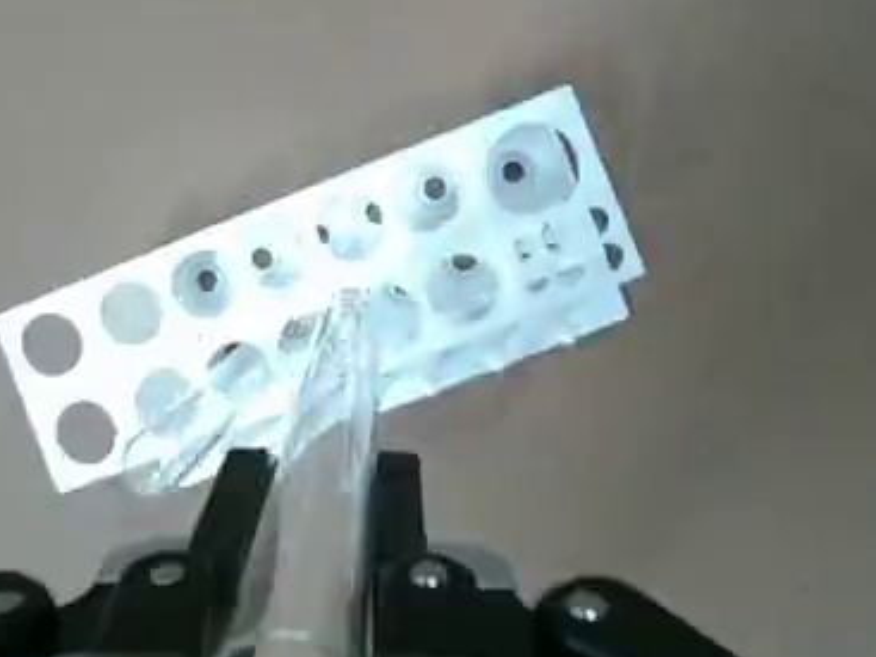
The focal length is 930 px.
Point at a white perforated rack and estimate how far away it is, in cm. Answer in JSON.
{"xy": [483, 240], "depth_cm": 31.3}
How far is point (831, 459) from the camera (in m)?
0.394
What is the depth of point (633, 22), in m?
0.398
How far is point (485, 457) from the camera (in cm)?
41.0
